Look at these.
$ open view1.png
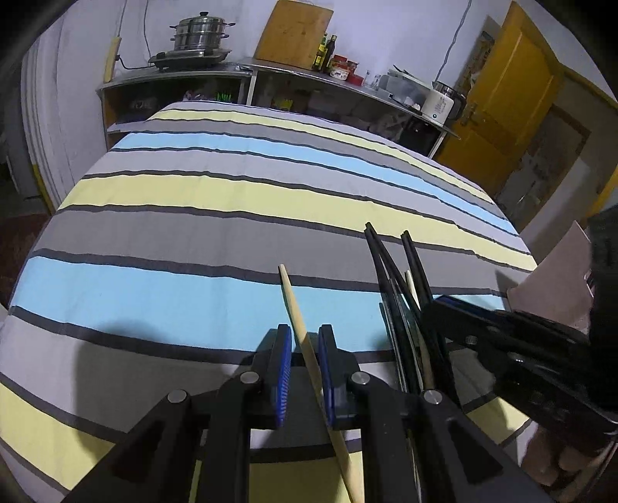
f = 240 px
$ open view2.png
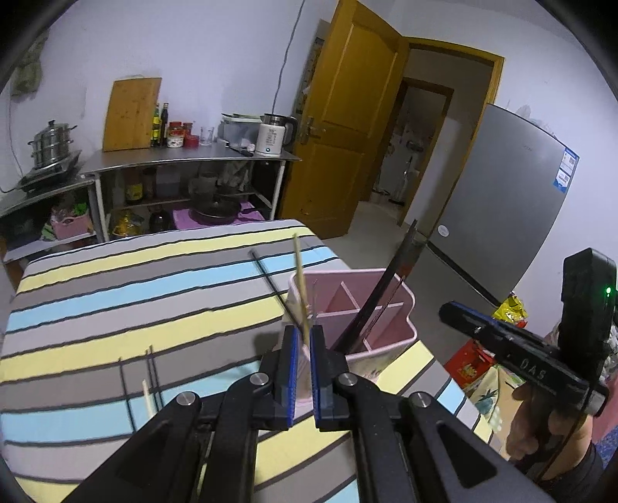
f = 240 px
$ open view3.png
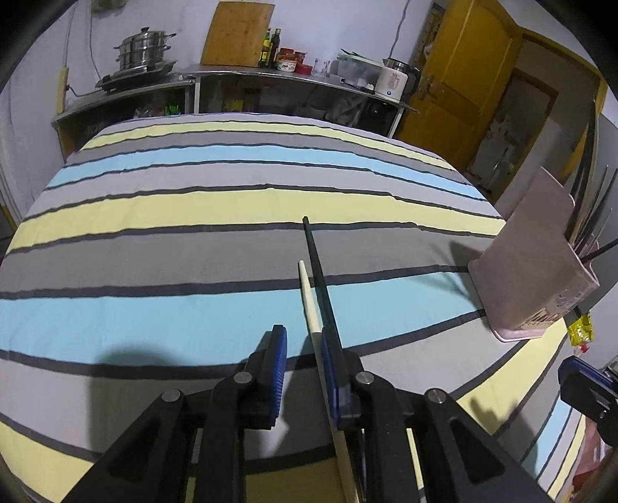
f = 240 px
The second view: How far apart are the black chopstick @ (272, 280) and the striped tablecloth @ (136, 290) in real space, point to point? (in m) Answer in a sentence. distance from the black chopstick @ (272, 280) to the striped tablecloth @ (136, 290) is roughly 0.255 m
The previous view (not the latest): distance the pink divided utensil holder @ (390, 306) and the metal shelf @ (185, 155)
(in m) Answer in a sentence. The vector from the pink divided utensil holder @ (390, 306) to the metal shelf @ (185, 155) has a length of 1.145 m.
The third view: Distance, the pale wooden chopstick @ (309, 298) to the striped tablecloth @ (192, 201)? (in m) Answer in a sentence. The distance from the pale wooden chopstick @ (309, 298) to the striped tablecloth @ (192, 201) is 0.126 m.
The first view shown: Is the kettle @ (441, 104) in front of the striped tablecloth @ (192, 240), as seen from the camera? No.
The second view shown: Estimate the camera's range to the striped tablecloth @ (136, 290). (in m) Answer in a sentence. The range from the camera to the striped tablecloth @ (136, 290) is 0.328 m.
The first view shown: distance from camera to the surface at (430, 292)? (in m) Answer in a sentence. In camera coordinates, the surface at (430, 292) has a depth of 0.176 m.
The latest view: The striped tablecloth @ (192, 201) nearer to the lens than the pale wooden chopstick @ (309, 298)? No.
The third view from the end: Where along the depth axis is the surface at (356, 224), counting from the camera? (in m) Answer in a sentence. Seen from the camera, the surface at (356, 224) lies at a depth of 0.202 m.
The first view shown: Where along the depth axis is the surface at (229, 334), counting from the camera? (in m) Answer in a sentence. The z-distance from the camera to the surface at (229, 334) is 0.119 m.
